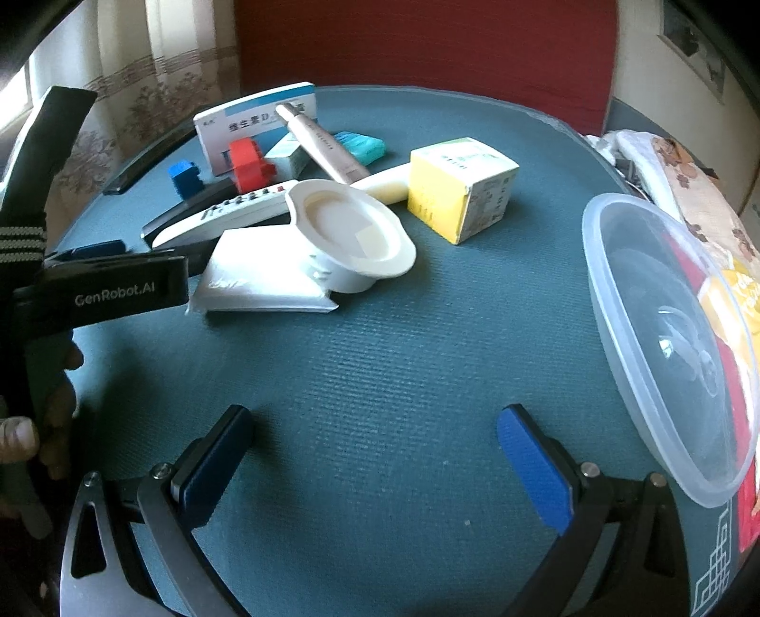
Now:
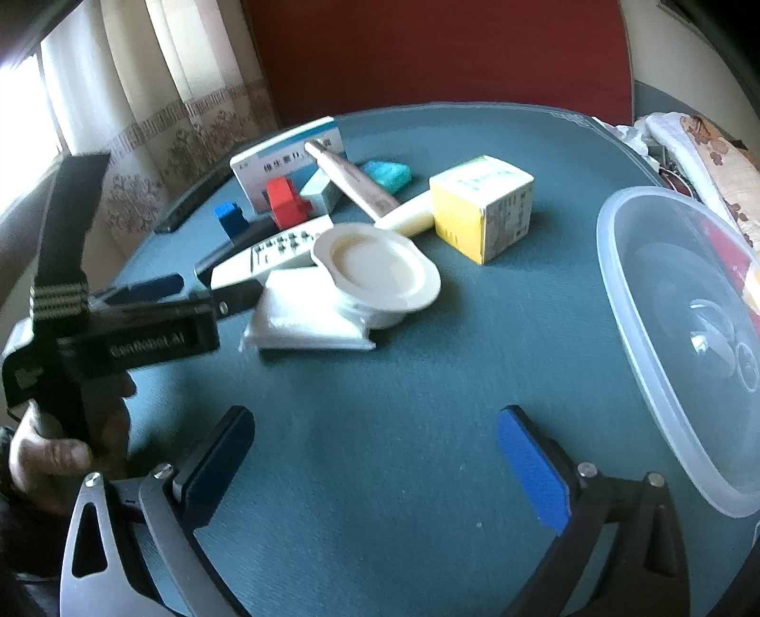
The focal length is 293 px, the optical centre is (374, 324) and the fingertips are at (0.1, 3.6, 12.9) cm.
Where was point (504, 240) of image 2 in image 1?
[480, 222]
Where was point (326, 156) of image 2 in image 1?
[298, 120]
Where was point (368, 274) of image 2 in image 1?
[342, 234]
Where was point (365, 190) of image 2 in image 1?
[337, 158]
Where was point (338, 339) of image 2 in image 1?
[300, 300]
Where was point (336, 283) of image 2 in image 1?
[309, 237]
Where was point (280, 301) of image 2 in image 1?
[237, 261]
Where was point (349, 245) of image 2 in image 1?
[323, 202]
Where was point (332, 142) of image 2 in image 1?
[306, 107]
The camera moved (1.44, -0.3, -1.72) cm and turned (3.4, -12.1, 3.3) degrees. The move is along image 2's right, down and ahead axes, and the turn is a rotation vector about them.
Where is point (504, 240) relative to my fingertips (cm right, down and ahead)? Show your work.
Match in image 1: (480, 222)
Lens distortion: noticeable, but triangulation still works here
Corrected for the turn = (480, 222) rotated by (-3.4, 12.1, -3.3) degrees = (547, 223)
Disparity in x = 547 - 504 = 43 px
Pixels from centre = 547 - 374 = 173 px
Depth = (focal length * move right - pixels from centre * move ahead) / disparity = (293 * 1.44 - 173 * (-1.72)) / 43 = (421.92 - (-297.56)) / 43 = 719.48 / 43 = 16.7 cm
Right of the camera ~ 8.2 cm
Down from the camera ~ -5.3 cm
From the fingertips = (right, down, depth) - fingertips = (8.2, -5.3, 16.7) - (0.1, 3.6, 12.9) = (8.1, -8.9, 3.8) cm
Between the fingers? no
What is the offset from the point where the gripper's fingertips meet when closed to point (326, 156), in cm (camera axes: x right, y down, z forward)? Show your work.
Match in image 1: (298, 120)
Lens distortion: too large to triangulate
Depth by eye ~ 23.5 cm
Right of the camera ~ -4.4 cm
Down from the camera ~ -15.5 cm
From the fingertips = (right, down, depth) - fingertips = (-4.4, -15.5, 23.5) - (0.1, 3.6, 12.9) = (-4.5, -19.1, 10.6) cm
Between the fingers? no
